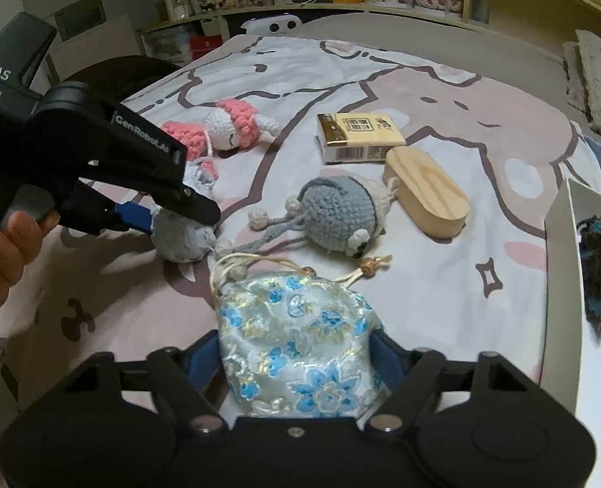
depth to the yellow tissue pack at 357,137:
25.5 centimeters
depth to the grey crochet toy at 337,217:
18.1 centimeters
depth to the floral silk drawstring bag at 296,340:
12.0 centimeters
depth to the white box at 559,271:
15.3 centimeters
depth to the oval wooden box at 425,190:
21.7 centimeters
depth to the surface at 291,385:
11.2 centimeters
